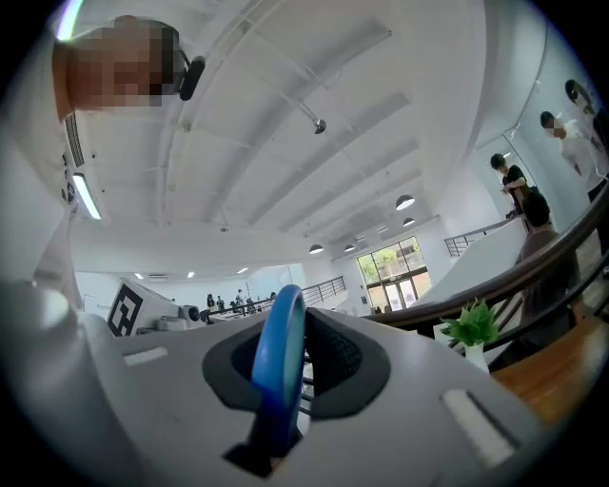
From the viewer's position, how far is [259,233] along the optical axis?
17.863 feet

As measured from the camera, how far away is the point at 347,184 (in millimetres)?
4214

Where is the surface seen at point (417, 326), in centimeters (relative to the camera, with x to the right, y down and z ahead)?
(41.0, 31.5, 38.4)

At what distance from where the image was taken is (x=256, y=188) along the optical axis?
3591 mm

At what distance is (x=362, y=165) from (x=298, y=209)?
250.1cm

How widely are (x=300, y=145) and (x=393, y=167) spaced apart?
9.598 ft

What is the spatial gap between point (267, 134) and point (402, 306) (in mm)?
8474

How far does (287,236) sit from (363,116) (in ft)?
16.278

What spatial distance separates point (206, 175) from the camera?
2561 mm

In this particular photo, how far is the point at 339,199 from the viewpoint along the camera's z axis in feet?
15.415

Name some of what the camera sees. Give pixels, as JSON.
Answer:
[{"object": "plant", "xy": [473, 326]}]

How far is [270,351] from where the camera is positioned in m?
0.062

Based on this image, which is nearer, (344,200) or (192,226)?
(192,226)

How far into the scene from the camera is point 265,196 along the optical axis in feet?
13.104

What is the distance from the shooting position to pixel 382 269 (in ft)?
21.686

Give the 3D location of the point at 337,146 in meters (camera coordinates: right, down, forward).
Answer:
(0.778, -2.044, 2.816)

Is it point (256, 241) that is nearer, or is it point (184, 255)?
point (184, 255)

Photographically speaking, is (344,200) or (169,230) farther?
(344,200)
